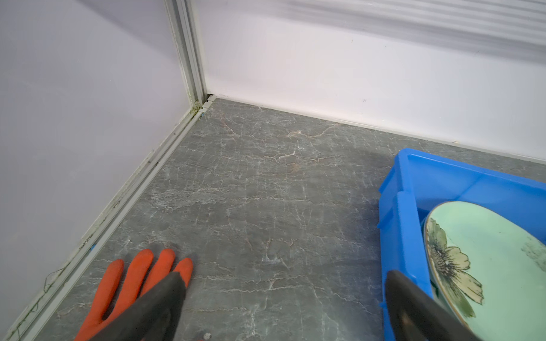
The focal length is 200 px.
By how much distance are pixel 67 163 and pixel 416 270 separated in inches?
16.41

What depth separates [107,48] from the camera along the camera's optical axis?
296 millimetres

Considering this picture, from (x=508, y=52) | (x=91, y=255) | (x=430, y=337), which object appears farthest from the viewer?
(x=508, y=52)

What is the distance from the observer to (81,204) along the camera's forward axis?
0.303 meters

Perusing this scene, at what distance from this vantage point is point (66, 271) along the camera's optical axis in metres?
0.289

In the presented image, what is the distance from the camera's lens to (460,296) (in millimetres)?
208

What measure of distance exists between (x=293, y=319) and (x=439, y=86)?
48.3 centimetres

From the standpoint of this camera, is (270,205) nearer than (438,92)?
Yes

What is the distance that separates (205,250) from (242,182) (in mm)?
114

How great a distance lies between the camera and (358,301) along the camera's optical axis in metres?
0.241

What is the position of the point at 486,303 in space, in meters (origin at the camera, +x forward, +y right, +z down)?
(0.208, 0.229, 0.134)

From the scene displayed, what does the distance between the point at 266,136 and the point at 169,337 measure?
1.177ft

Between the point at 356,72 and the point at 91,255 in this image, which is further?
the point at 356,72

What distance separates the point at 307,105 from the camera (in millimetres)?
493

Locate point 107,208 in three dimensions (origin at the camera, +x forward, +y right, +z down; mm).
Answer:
(343, -271, 58)

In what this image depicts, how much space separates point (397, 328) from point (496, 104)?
550 mm

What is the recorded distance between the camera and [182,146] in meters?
0.388

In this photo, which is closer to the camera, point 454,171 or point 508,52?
point 454,171

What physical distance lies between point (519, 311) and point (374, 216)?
16.6 centimetres

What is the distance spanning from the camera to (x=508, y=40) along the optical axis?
333 millimetres

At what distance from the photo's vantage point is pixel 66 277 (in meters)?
0.284

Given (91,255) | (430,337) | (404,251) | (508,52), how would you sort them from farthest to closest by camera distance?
(508,52), (91,255), (404,251), (430,337)

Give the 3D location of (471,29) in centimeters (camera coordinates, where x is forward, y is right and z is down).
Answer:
(33.5, 34.4, -22.9)
